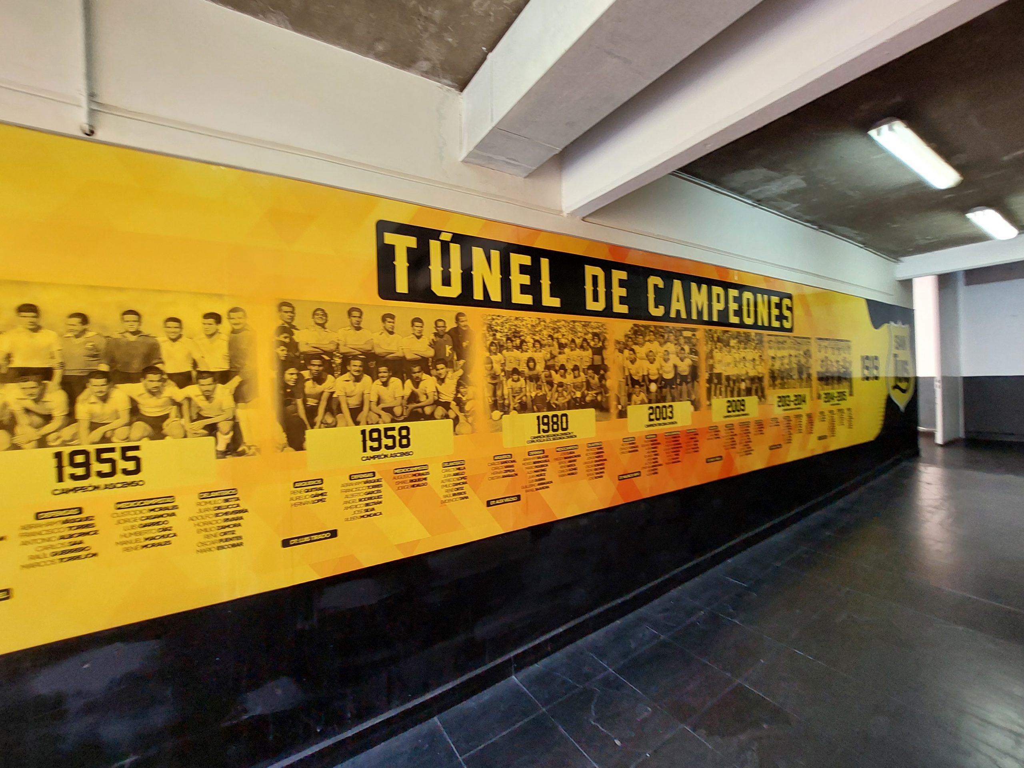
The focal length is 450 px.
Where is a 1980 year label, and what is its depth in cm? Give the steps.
Position in the image: (548, 427)
Endpoints: (502, 432), (596, 422)
Size in the image = √((596 − 502)² + (432 − 422)²) = 95 px
Real size ≈ 57.1 cm
Depth = focal length × real size / size in the image = 450 × 57.1 / 95 = 270.5 cm
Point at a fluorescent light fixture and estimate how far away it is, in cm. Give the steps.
Position in the image: (915, 154)
Endpoints: (878, 124), (955, 185)
Size in the image = √((955 − 878)² + (185 − 124)²) = 98 px
Real size ≈ 66.2 cm
Depth = focal length × real size / size in the image = 450 × 66.2 / 98 = 304.0 cm
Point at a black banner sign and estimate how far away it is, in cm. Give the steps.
Position in the image: (561, 282)
Endpoints: (377, 257), (792, 313)
Size in the image = √((792 − 377)² + (313 − 257)²) = 419 px
Real size ≈ 254.9 cm
Depth = focal length × real size / size in the image = 450 × 254.9 / 419 = 273.8 cm
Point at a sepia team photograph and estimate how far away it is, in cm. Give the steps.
Position in the image: (370, 368)
Endpoints: (278, 370), (474, 364)
Size in the image = √((474 − 278)² + (370 − 364)²) = 196 px
Real size ≈ 95.7 cm
Depth = focal length × real size / size in the image = 450 × 95.7 / 196 = 219.7 cm
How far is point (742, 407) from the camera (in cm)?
386.1
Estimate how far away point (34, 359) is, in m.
1.68
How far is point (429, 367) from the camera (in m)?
2.35
